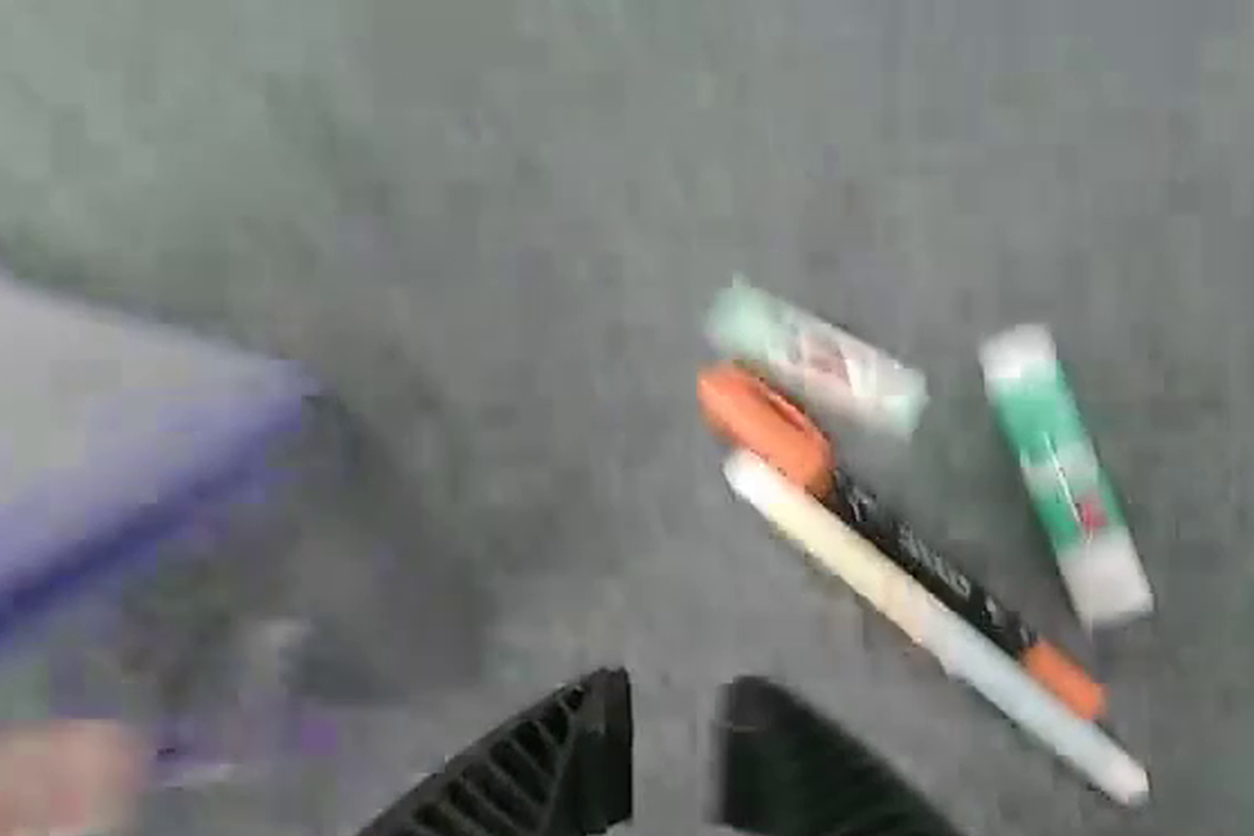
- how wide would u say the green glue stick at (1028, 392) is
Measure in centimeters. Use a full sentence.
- Measured across, the green glue stick at (1028, 392) comes to 2 centimeters.
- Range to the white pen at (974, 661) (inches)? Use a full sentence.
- From where the picture was taken, the white pen at (974, 661) is about 11 inches away.
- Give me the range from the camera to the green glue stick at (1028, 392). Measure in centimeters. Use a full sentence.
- The estimated depth of the green glue stick at (1028, 392) from the camera is 27 centimeters.
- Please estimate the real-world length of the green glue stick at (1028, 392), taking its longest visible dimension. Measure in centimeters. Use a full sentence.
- The true length of the green glue stick at (1028, 392), not its pixel size, is 9 centimeters.
